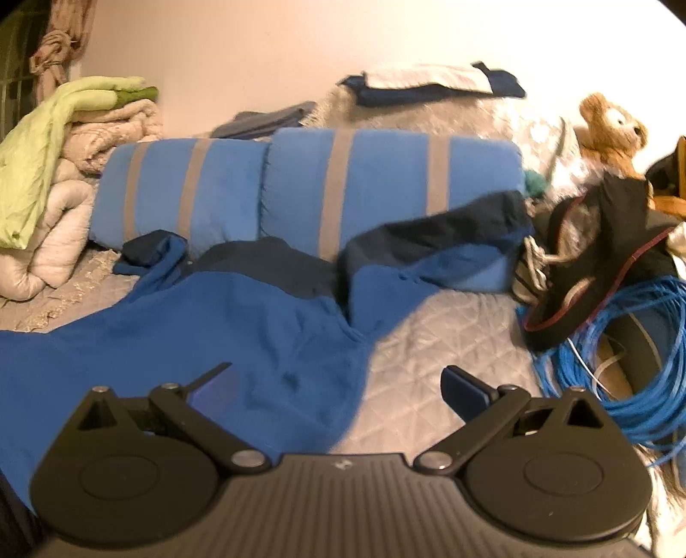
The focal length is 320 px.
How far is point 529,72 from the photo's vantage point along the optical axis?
0.68 meters

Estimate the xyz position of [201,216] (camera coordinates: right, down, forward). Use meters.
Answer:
(-0.353, -0.191, 0.731)

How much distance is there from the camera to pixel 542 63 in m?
0.65

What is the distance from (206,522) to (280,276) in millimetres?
574

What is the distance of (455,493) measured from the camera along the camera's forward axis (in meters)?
0.05

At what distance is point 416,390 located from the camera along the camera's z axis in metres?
0.41

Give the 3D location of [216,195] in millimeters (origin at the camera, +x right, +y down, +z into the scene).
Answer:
(-311, -239, 725)

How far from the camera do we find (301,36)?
799mm

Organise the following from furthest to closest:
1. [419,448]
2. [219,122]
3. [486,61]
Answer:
[219,122] → [486,61] → [419,448]

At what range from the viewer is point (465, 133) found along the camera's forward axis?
685 millimetres

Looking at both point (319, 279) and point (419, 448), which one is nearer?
point (419, 448)

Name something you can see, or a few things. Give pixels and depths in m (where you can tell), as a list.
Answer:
- teddy bear (609, 125)
- dark bag (600, 266): 0.446 m

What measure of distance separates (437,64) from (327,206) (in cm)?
52.3

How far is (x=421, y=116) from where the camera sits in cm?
69.0

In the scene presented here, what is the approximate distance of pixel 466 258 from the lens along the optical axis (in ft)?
2.00

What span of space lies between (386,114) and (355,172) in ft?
0.67

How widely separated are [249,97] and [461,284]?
90.9 centimetres

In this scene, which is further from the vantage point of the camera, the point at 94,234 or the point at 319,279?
the point at 94,234
